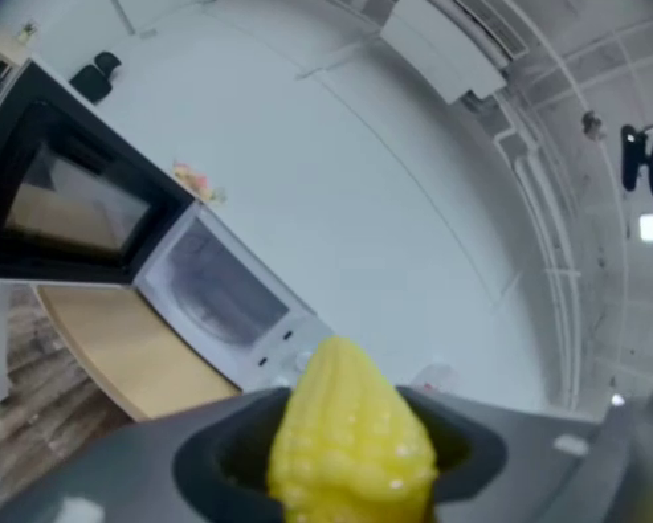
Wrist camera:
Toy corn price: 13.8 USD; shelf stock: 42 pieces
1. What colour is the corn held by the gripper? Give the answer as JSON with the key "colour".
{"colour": "yellow"}
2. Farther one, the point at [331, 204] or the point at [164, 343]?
The point at [331, 204]
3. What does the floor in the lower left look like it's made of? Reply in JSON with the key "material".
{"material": "wood"}
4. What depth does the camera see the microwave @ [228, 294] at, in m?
Approximately 0.52 m
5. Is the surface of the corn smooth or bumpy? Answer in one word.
Bumpy
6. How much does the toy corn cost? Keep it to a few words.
13.8 USD
